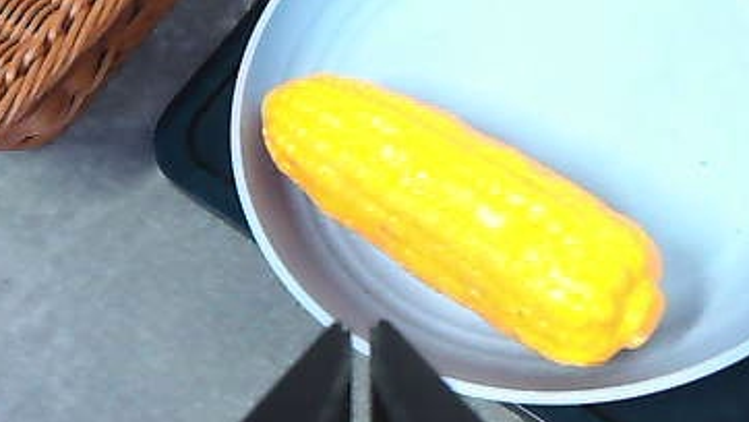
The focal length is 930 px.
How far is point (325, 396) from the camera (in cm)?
9.7
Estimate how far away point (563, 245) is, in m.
0.234
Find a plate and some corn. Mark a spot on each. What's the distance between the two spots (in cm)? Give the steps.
Plate: pixel (632, 13), depth ≈ 31.7 cm
Corn: pixel (489, 226), depth ≈ 24.2 cm
Gap across the image ≈ 8.7 cm
Depth gap = 31.7 − 24.2 = 7.5 cm
Total distance = √(gap across the image² + depth gap²) = √(8.7² + 7.5²) = 11.5 cm
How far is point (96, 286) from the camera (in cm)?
31.7
